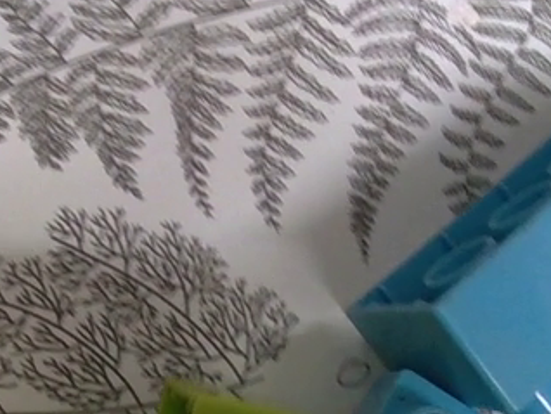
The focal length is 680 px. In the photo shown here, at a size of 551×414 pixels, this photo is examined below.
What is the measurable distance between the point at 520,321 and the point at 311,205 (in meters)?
0.042

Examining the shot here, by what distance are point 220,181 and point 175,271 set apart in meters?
0.018

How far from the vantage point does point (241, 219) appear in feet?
0.401

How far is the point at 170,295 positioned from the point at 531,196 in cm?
6.2

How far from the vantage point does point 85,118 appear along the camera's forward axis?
0.117m

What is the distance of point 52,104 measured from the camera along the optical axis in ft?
0.380

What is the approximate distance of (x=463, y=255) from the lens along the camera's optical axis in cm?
11.2

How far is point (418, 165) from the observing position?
13.4 centimetres

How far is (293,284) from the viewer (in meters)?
0.123

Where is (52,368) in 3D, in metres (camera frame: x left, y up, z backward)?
(0.037, -0.027, -0.108)

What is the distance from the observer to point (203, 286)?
118mm

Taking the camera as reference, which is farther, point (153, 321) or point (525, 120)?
point (525, 120)

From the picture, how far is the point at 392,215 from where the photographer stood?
0.131 metres

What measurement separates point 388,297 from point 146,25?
6.6 centimetres

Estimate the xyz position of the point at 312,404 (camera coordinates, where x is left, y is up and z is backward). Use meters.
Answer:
(-0.006, -0.035, -0.120)

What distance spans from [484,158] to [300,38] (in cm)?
4.3

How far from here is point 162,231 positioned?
4.63 inches

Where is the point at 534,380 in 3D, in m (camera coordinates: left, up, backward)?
(-0.036, -0.024, -0.098)

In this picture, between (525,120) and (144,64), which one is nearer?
(144,64)

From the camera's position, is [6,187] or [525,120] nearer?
[6,187]

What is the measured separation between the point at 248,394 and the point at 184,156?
0.143 ft
